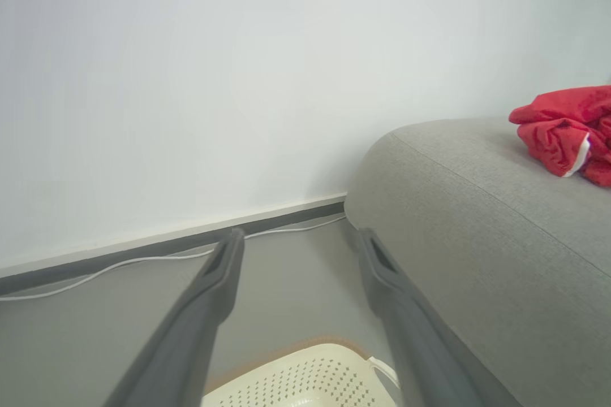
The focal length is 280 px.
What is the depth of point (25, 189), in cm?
44.5
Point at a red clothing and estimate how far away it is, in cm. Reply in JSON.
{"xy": [593, 132], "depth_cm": 39.3}
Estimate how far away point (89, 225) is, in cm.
54.7
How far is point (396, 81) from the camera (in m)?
0.69
